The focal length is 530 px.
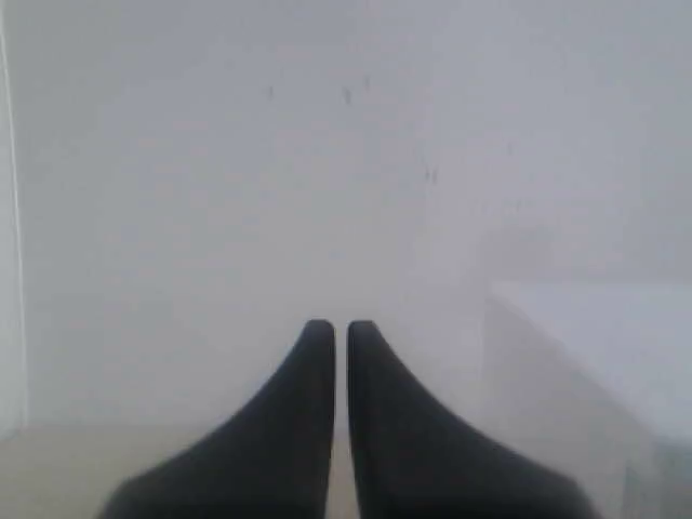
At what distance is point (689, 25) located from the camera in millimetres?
257
